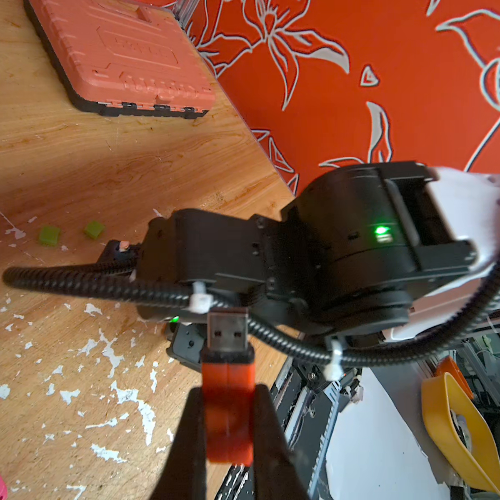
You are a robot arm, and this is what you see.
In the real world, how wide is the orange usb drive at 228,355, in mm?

16 mm

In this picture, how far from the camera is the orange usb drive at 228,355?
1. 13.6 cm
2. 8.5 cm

2

